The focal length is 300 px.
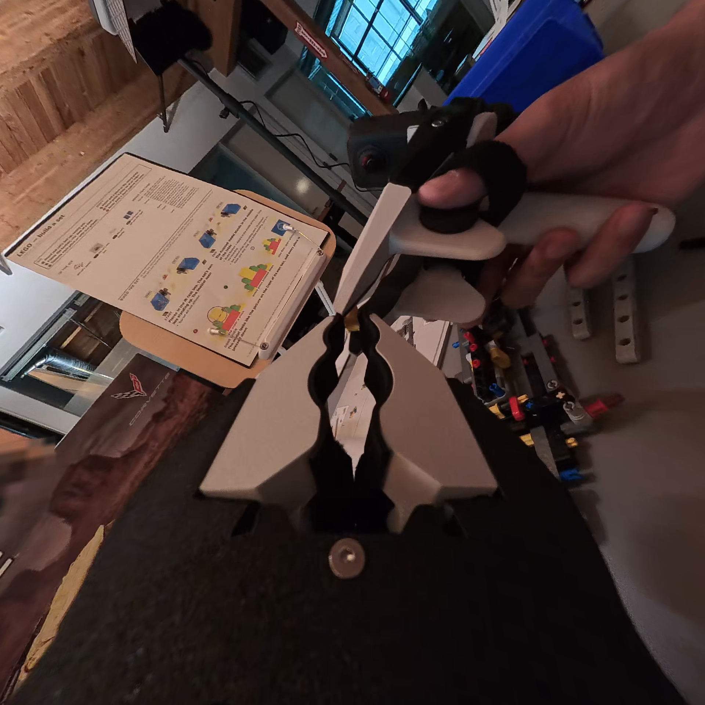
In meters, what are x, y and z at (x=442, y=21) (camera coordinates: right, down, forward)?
(1.416, -5.206, 4.647)

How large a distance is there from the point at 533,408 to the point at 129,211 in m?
0.67

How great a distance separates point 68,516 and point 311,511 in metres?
0.24

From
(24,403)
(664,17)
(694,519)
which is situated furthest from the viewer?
(24,403)

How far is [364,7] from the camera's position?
4651 millimetres

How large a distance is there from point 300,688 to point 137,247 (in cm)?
61.7

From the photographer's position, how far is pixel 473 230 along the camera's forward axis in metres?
0.13

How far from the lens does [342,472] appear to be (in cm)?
28.2

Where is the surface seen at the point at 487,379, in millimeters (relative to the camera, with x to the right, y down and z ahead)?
(89, 18, 194)

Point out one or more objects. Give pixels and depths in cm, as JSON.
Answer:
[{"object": "dark partly built chassis", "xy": [534, 404], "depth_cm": 16.4}]

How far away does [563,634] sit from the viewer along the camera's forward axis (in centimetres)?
4.2

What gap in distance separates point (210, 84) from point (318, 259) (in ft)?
1.76

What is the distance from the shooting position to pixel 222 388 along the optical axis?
466mm

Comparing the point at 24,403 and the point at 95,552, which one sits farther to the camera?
the point at 24,403

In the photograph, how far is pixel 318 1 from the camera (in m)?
4.12

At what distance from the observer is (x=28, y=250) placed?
0.48m

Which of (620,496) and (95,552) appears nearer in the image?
(620,496)

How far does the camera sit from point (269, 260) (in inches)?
19.99
